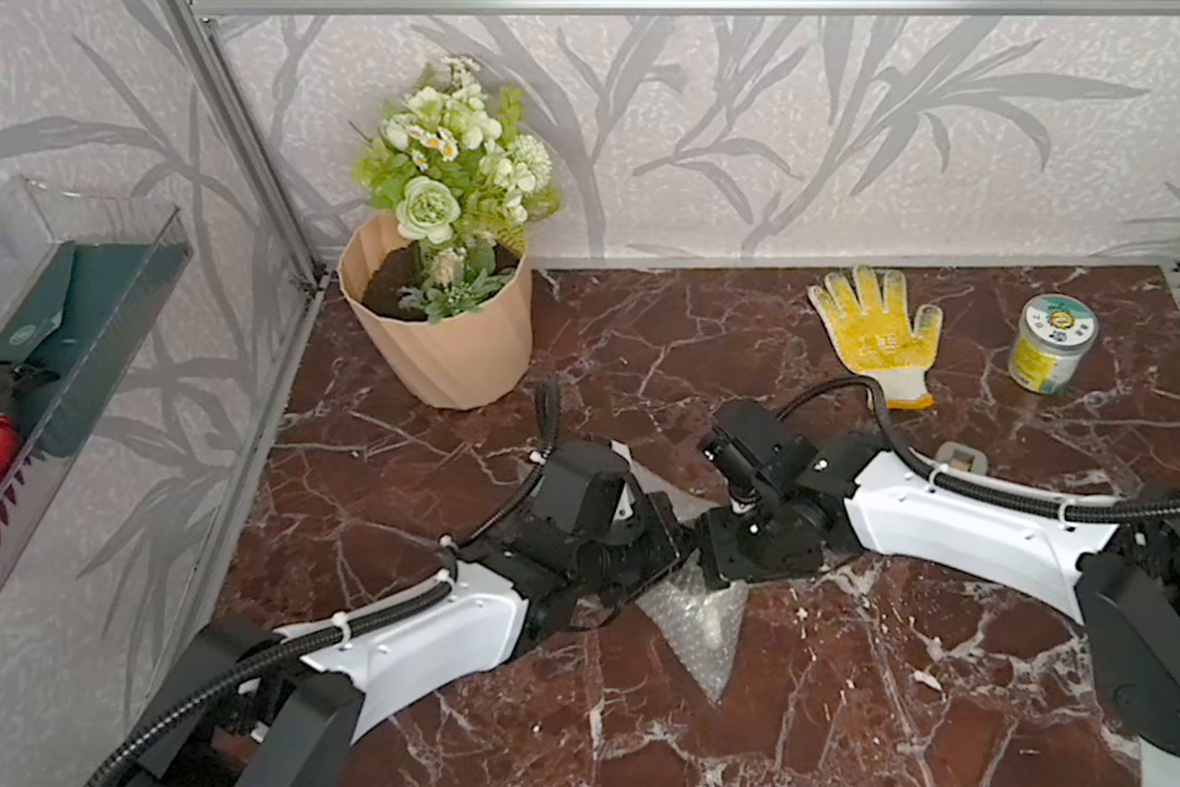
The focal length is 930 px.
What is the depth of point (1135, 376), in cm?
112.0
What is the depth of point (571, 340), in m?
1.16
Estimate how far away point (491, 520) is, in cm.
71.4
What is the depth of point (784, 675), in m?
0.89
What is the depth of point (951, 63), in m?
1.05
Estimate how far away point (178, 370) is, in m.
1.00
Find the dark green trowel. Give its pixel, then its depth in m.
(75, 322), 0.746 m
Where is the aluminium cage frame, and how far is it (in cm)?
(211, 1), 94.9 cm
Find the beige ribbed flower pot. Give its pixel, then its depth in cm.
(472, 362), 98.3 cm
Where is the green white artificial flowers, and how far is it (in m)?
(452, 157), 0.917 m
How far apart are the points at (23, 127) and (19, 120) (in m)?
0.006
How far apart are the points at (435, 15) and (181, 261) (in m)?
0.38
